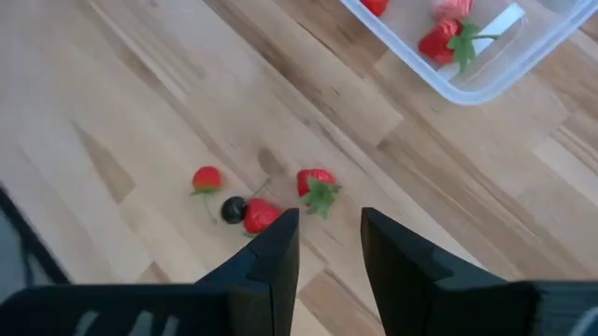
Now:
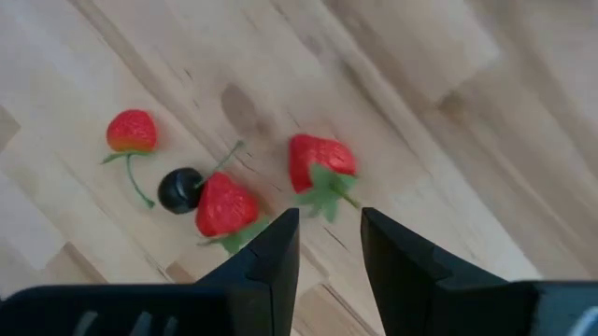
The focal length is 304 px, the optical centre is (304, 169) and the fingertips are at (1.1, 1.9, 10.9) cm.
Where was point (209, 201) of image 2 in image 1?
[252, 211]
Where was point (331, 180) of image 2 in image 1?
[322, 190]
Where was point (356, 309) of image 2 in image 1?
[356, 292]
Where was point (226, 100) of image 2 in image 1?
[260, 156]
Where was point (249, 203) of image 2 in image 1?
[275, 213]
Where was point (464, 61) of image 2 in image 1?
[387, 122]
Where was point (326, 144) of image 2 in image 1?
[317, 170]
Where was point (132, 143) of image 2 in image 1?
[206, 184]
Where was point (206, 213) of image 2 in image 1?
[250, 217]
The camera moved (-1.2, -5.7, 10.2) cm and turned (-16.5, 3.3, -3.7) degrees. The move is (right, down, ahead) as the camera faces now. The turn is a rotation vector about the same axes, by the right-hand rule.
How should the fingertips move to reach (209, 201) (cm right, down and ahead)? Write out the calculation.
In image 1: (252, 211)
Lens distortion: small
Without the rotation = (252, 211) rotated by (16.5, -3.3, 3.7) degrees = (234, 119)
Shift in y = 119 − 201 = -82 px
Pixels from centre = 119 − 169 = -50 px
Depth = (focal length × move down − pixels from centre × move ahead) / shift = (304 × (-5.7) − (-50) × 10.2) / (-82) = (-1732.8 − (-510)) / (-82) = -1222.8 / (-82) = 14.9 cm
Right of the camera = (x − centre x) × depth / focal length = (209 − 304) × 14.9 / 304 = -4.7 cm
Down from the camera = (y − centre y) × depth / focal length = (201 − 169) × 14.9 / 304 = 1.6 cm
Offset = (right, down, depth) − fingertips = (-4.7, 1.6, 14.9) − (1.1, 1.9, 10.9) = (-5.8, -0.3, 4.0) cm
Would the fingertips close on that exact spot? no
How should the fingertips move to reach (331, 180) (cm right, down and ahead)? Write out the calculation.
In image 1: (322, 190)
Lens distortion: small
Without the rotation = (322, 190) rotated by (16.5, -3.3, 3.7) degrees = (306, 102)
Shift in y = 102 − 180 = -78 px
Pixels from centre = 102 − 169 = -67 px
Depth = (focal length × move down − pixels from centre × move ahead) / shift = (304 × (-5.7) − (-67) × 10.2) / (-78) = (-1732.8 − (-683.4)) / (-78) = -1049.4 / (-78) = 13.5 cm
Right of the camera = (x − centre x) × depth / focal length = (331 − 304) × 13.5 / 304 = 1.2 cm
Down from the camera = (y − centre y) × depth / focal length = (180 − 169) × 13.5 / 304 = 0.5 cm
Offset = (right, down, depth) − fingertips = (1.2, 0.5, 13.5) − (1.1, 1.9, 10.9) = (0.1, -1.4, 2.6) cm
Would the fingertips close on that exact spot? no
